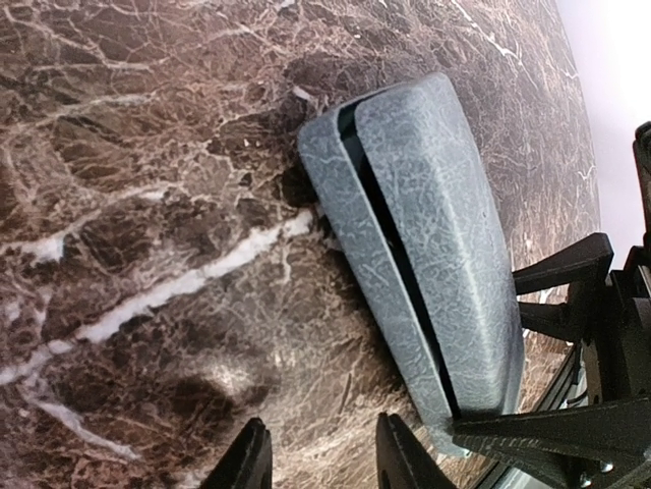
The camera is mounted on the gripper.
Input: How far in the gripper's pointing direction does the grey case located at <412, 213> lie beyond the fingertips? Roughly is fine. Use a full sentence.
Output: In the pointing direction, the distance still to close between the jaws and the grey case located at <412, 213> is 2 centimeters.
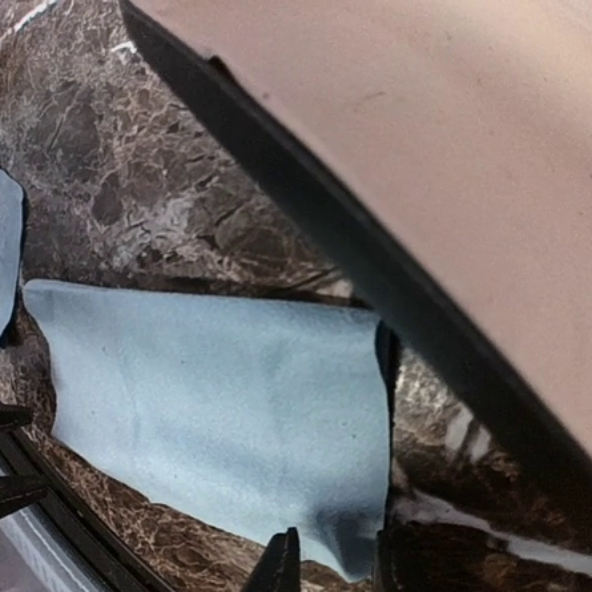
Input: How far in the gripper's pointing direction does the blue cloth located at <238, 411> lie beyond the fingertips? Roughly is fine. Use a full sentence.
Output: In the pointing direction, the distance still to close between the jaws and the blue cloth located at <238, 411> is 3 centimeters.
